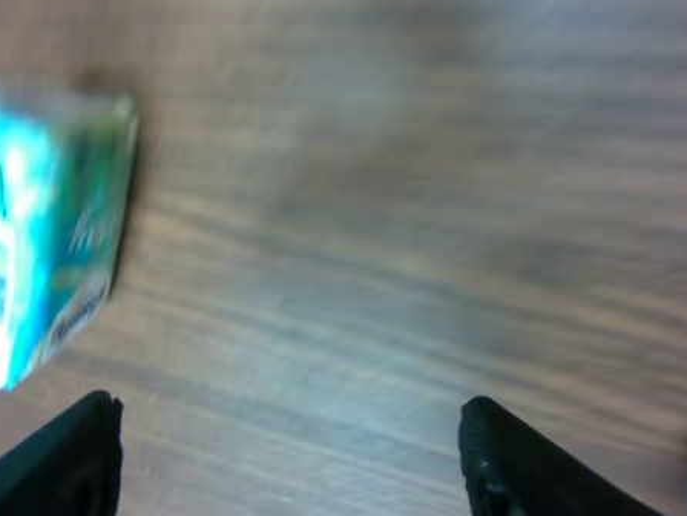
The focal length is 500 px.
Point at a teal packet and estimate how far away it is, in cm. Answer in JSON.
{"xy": [37, 145], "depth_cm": 11.1}
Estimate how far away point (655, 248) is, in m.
0.131
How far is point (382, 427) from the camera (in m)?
0.172
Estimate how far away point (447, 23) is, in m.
0.124
